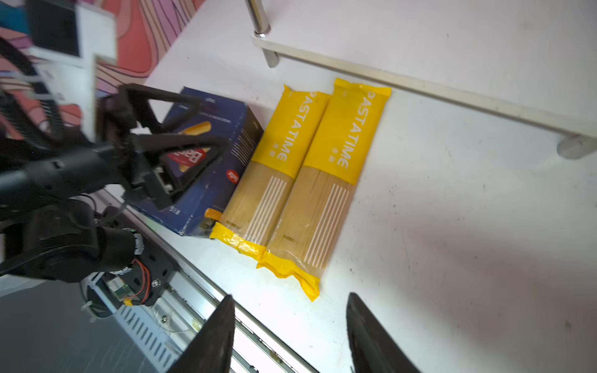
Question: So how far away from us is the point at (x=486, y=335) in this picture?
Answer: about 0.231 meters

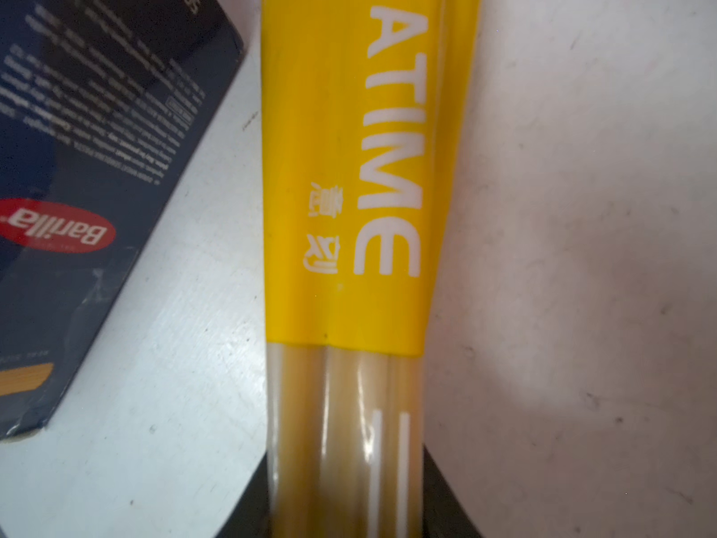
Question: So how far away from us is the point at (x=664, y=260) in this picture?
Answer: about 0.103 meters

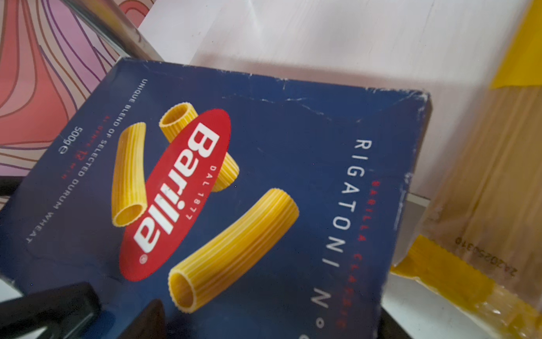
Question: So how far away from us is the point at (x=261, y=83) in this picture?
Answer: about 0.147 meters

